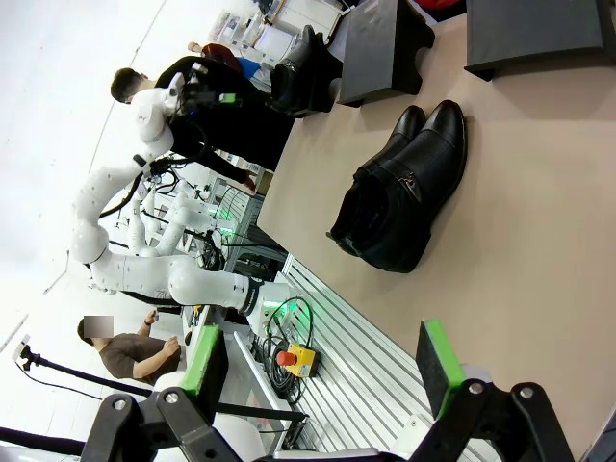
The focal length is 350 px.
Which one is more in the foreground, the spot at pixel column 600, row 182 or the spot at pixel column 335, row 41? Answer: The spot at pixel column 600, row 182.
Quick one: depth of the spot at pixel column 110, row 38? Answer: 349 cm.
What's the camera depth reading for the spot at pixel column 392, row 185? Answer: 45 cm.
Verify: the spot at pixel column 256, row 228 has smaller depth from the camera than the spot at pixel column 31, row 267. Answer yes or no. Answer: Yes.
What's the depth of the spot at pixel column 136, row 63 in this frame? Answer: 375 cm.
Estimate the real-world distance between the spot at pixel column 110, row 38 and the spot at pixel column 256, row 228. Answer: 363 cm.
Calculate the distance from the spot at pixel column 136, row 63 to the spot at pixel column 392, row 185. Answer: 462 cm.
